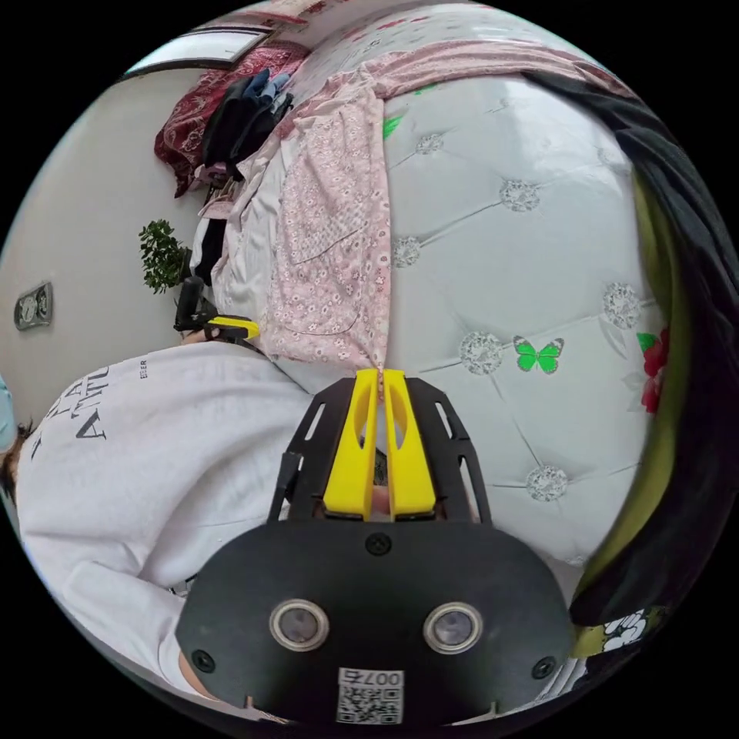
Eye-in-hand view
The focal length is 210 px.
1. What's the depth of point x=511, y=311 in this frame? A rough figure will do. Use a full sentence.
The depth of point x=511, y=311 is 14 cm.
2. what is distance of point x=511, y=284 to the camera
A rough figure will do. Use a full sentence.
Point x=511, y=284 lies at roughly 14 cm from the camera.
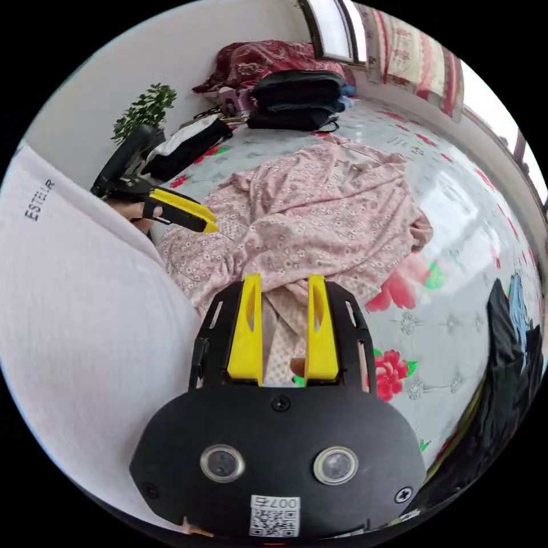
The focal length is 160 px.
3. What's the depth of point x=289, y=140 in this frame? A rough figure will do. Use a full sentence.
The depth of point x=289, y=140 is 45 cm.
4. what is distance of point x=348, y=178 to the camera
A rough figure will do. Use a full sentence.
Point x=348, y=178 lies at roughly 34 cm from the camera.
